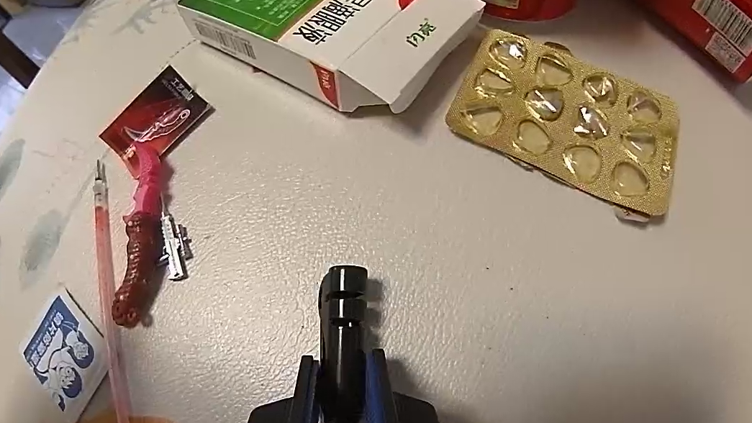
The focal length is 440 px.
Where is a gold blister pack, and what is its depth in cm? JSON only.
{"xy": [565, 123], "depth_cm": 13.8}
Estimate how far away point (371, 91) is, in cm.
13.1
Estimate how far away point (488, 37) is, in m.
0.15
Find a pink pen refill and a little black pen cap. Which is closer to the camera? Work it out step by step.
Pink pen refill: at (106, 263), depth ~ 15.7 cm
Little black pen cap: at (345, 318), depth ~ 12.4 cm
Depths: 12.4 < 15.7
Closer: little black pen cap
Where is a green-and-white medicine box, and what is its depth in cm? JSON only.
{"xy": [328, 4], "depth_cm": 14.2}
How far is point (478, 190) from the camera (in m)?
0.14
